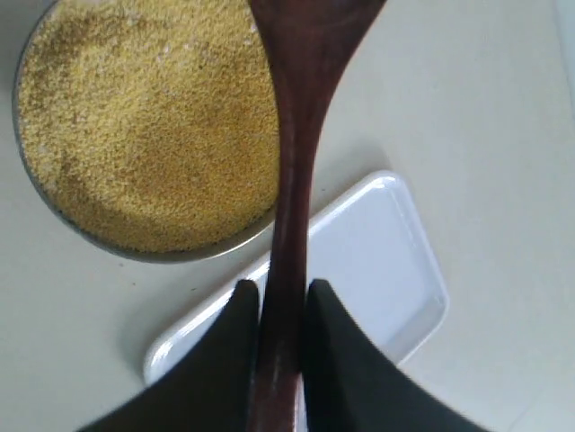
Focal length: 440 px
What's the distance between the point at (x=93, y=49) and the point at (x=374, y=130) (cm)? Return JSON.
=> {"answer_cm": 23.4}
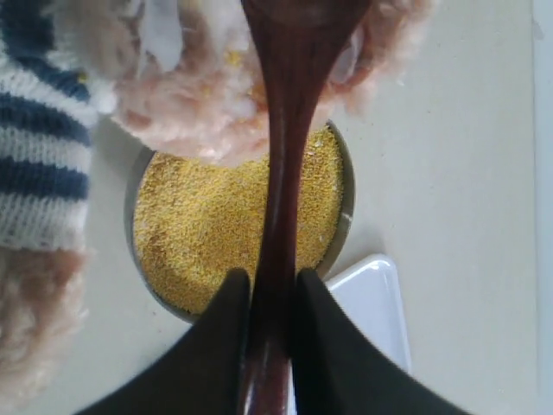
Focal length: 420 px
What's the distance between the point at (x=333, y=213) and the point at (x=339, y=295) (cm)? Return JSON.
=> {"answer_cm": 14.6}
